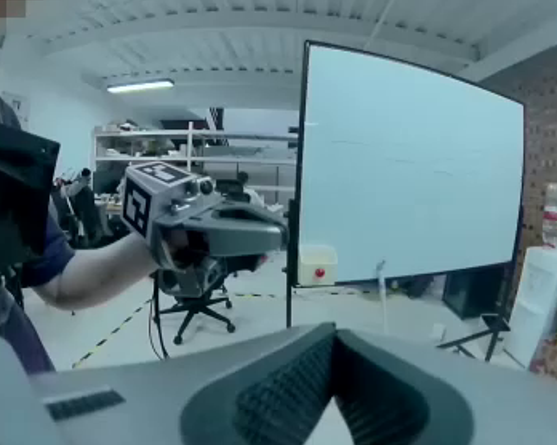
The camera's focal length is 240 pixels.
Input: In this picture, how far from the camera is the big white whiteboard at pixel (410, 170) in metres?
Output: The big white whiteboard at pixel (410, 170) appears at a camera distance of 0.83 m.
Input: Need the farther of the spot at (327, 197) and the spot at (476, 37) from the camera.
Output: Of the spot at (327, 197) and the spot at (476, 37), the more remote from the camera is the spot at (476, 37).
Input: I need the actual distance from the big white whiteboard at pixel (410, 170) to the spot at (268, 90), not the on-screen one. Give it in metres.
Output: As the crow flies, the big white whiteboard at pixel (410, 170) to the spot at (268, 90) is 3.82 m.
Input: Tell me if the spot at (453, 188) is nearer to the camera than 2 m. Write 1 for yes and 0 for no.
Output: 1
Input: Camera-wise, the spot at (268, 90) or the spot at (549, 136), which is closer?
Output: Between the spot at (268, 90) and the spot at (549, 136), the one more in the foreground is the spot at (549, 136).
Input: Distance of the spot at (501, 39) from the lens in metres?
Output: The distance between the lens and the spot at (501, 39) is 1.34 m.
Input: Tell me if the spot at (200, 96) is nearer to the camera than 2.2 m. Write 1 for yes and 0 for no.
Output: 0
